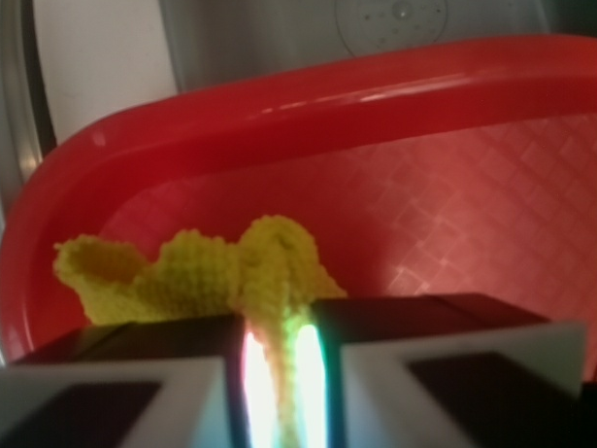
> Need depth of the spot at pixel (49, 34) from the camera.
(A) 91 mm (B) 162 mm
A
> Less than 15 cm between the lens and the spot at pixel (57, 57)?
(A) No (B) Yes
B
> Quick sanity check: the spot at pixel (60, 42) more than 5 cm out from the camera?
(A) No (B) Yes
B
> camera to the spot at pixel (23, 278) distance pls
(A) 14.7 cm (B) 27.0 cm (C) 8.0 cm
C
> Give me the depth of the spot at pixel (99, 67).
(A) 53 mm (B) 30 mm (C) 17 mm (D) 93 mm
D
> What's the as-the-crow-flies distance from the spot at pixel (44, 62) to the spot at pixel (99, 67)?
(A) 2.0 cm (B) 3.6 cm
A
